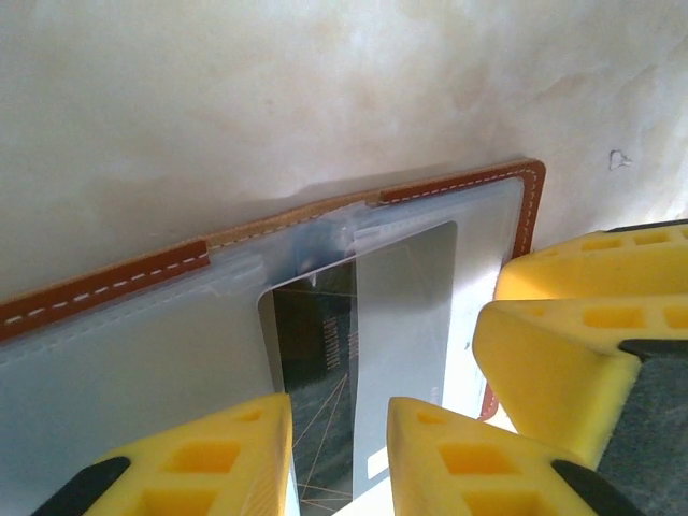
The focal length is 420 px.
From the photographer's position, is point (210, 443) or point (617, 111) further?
point (617, 111)

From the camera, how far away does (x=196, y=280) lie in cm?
8.5

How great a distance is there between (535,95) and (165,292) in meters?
0.108

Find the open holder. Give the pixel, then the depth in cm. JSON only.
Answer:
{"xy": [108, 285], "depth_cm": 7.8}

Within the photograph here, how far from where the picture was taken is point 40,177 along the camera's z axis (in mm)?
68

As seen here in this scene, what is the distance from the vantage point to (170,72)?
0.232ft

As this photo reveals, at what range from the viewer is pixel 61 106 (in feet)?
0.214

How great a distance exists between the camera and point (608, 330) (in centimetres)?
7.6

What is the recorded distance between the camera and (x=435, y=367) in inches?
5.33

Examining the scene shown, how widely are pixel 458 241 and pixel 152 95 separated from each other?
0.270 ft

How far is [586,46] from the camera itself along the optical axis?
0.118 metres

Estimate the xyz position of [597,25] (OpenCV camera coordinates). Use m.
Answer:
(0.072, -0.066, 0.116)

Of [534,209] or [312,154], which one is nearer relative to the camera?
[312,154]

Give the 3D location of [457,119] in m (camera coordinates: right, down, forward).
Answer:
(0.030, -0.035, 0.105)

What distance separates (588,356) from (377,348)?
0.181ft

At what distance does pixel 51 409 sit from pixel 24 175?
0.142ft

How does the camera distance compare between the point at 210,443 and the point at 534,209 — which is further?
the point at 534,209

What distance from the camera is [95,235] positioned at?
7.5cm
